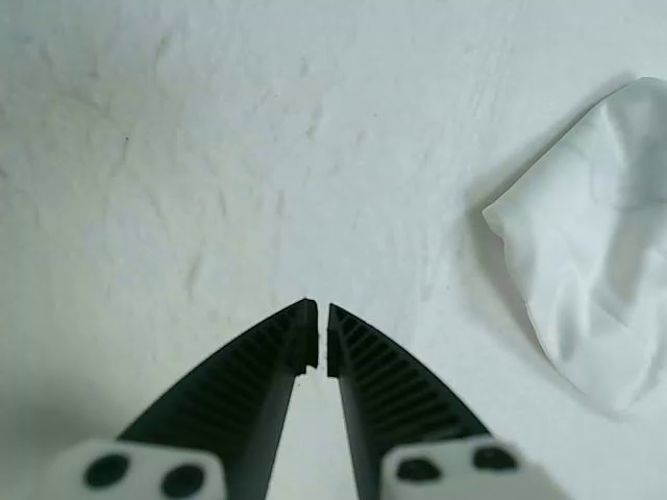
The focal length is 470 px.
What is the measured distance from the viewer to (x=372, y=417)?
9.0 cm

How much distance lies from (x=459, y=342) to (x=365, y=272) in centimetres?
7.4

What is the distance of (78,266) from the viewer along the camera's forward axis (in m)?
0.27

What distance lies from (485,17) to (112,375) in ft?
0.99

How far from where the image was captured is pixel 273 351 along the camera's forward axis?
0.371ft

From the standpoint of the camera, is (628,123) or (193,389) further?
(628,123)

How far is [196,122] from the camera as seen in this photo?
268 millimetres

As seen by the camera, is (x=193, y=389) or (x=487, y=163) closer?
(x=193, y=389)

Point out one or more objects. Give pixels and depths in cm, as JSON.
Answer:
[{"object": "crumpled white shirt", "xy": [594, 282], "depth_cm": 27.9}]

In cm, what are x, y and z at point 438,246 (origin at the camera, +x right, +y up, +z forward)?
(5.7, 0.2, 28.7)

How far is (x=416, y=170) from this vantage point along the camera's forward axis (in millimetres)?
283

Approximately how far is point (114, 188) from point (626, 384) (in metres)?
0.33

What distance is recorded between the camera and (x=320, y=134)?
0.28 meters

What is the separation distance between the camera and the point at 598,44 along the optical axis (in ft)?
0.96

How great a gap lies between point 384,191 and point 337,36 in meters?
0.09

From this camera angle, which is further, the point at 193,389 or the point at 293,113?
the point at 293,113

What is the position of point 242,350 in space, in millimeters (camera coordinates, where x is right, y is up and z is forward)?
(-24, -24, 112)

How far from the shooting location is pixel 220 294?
0.899ft
